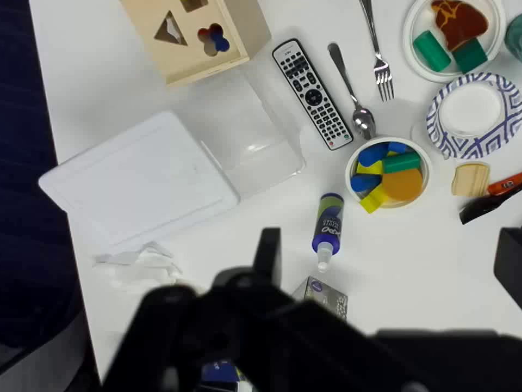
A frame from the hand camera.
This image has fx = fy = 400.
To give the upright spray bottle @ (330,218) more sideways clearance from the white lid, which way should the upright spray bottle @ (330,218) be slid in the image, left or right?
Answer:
Right
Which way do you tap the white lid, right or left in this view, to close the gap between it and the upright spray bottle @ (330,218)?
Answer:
Right
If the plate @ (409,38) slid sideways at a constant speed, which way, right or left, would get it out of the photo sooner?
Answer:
Right
